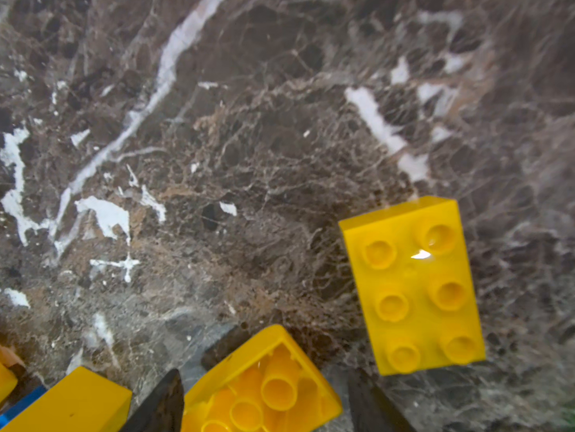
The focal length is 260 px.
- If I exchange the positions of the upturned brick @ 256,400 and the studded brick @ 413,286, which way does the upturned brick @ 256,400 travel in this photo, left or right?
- Right
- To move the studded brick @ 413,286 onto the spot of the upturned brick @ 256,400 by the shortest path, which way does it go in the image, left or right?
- Left
